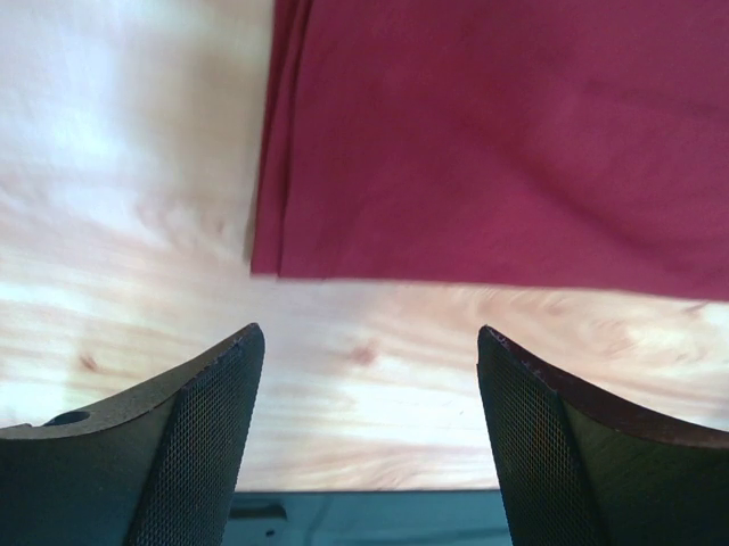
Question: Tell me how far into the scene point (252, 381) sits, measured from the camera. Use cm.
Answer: roughly 13.4 cm

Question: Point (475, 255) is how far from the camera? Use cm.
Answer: roughly 23.4 cm

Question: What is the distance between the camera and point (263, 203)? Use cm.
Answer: roughly 18.4 cm

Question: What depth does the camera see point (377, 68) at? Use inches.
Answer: roughly 6.7 in

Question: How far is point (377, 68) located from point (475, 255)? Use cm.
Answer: roughly 10.8 cm

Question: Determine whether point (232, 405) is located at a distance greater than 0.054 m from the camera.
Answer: yes

